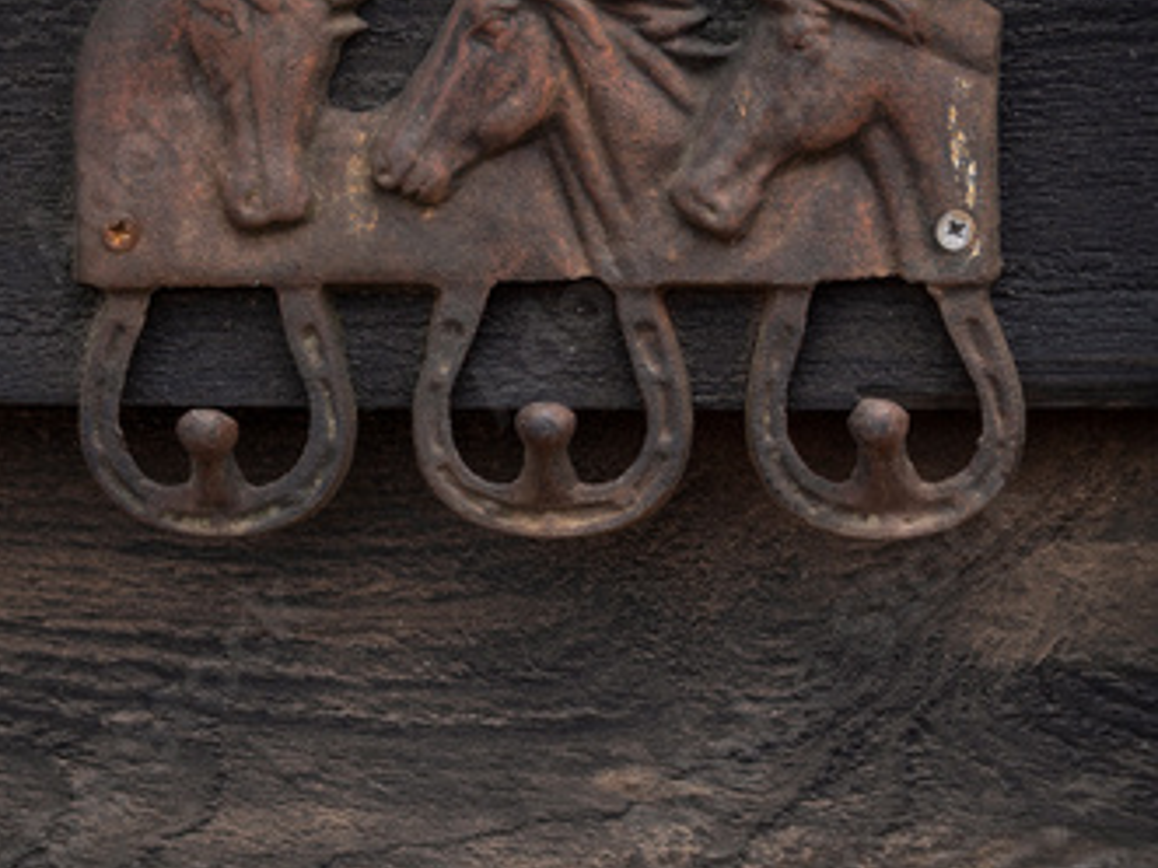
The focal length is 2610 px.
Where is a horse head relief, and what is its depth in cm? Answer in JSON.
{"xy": [547, 176], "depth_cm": 62.0}
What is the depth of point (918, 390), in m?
0.620
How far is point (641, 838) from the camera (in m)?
0.659
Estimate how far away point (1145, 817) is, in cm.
64.6
